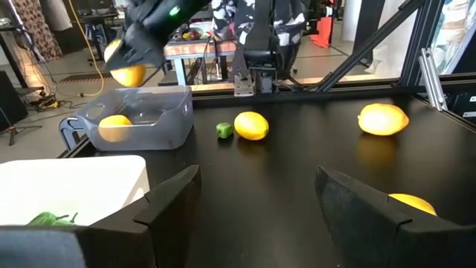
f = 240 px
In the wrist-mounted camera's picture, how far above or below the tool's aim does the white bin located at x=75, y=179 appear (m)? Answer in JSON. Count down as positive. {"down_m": 0.097}
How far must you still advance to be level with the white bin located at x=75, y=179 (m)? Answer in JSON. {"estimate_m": 0.164}
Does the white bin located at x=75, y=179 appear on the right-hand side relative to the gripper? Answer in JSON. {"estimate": false}
